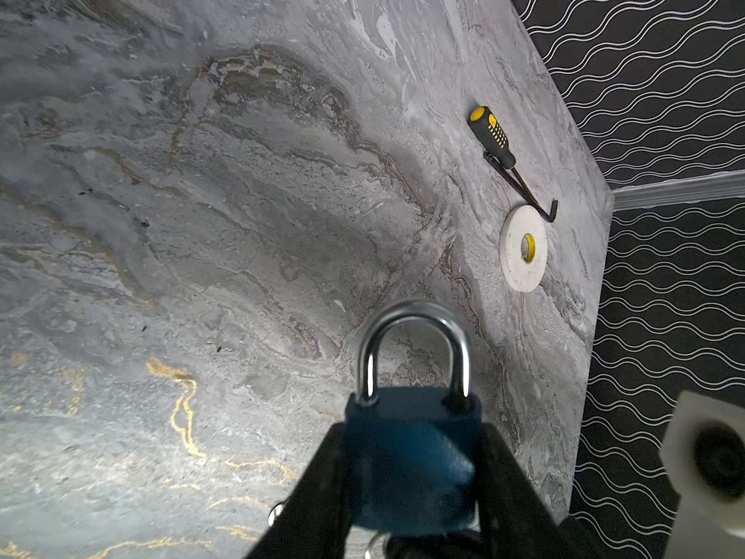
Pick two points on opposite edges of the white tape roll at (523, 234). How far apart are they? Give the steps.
True size: about 11.6 cm
Edge pixels: (523, 206), (523, 291)
Apparent size = 291 - 206 = 85 px
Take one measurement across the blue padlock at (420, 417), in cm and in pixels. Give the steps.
True size: about 3.6 cm
Edge pixels: (346, 417), (481, 417)
Apparent size = 481 - 346 = 135 px
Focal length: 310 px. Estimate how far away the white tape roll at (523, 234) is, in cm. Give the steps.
Depth = focal length * true size / apparent size = 310 * 11.6 / 85 = 42.3 cm
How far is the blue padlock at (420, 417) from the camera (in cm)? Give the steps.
Depth = focal length * true size / apparent size = 310 * 3.6 / 135 = 8.3 cm
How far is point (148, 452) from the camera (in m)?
0.187
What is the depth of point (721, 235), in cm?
62.5
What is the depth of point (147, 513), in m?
0.187
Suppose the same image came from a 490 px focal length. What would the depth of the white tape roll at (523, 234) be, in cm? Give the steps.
Depth = focal length * true size / apparent size = 490 * 11.6 / 85 = 66.9 cm
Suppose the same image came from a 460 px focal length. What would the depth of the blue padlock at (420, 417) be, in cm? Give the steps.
Depth = focal length * true size / apparent size = 460 * 3.6 / 135 = 12.3 cm
